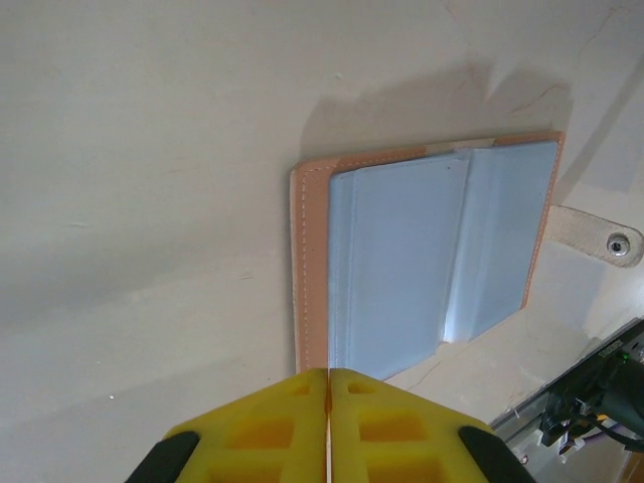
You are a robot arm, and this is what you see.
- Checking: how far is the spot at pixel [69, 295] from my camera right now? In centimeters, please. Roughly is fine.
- Roughly 10 cm.
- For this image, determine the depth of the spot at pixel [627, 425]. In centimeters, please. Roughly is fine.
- Roughly 36 cm.
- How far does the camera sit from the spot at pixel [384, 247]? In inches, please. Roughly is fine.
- Roughly 6 in.
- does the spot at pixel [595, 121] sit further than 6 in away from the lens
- Yes.
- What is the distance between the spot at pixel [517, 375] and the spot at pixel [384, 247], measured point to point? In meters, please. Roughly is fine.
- Roughly 0.21 m.
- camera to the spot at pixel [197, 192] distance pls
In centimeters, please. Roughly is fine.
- Roughly 11 cm.
